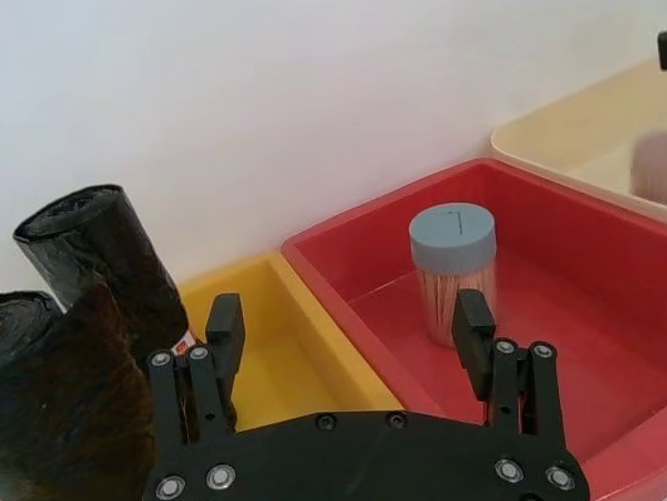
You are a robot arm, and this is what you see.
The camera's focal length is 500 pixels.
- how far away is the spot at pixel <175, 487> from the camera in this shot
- roughly 0.100 m
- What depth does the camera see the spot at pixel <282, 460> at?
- roughly 0.105 m
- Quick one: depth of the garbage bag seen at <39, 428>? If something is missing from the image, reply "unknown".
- roughly 0.143 m
